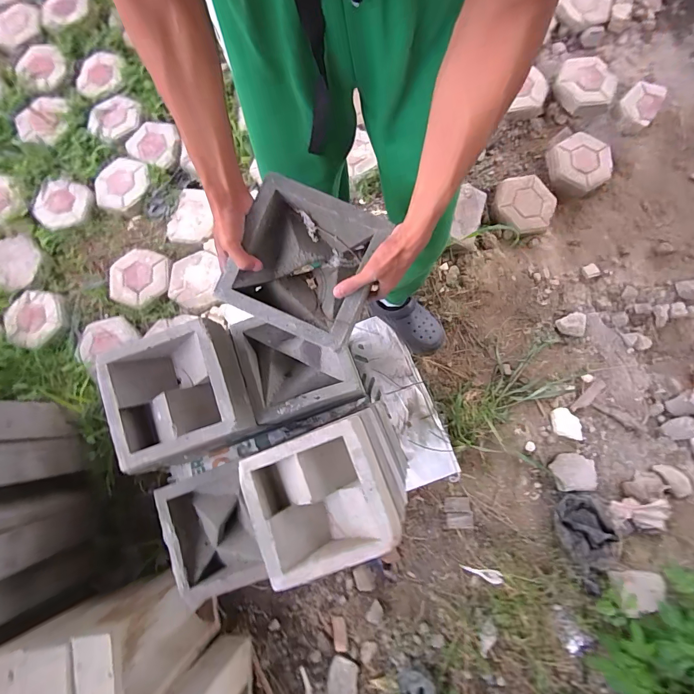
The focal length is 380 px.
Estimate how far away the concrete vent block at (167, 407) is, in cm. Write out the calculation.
Edge pixels: (106, 420), (243, 376)
Real span ≈ 25.0 cm
Span in pixels = √((243 − 106)² + (420 − 376)²) = 144 px
Distance = focal length × real span / span in pixels = 380 × 25.0 / 144 = 66.0 cm
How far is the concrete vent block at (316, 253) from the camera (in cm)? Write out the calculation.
Edge pixels: (333, 197), (275, 327)
Real span ≈ 20.8 cm
Span in pixels = √((333 − 275)² + (327 − 197)²) = 142 px
Distance = focal length × real span / span in pixels = 380 × 20.8 / 142 = 55.7 cm
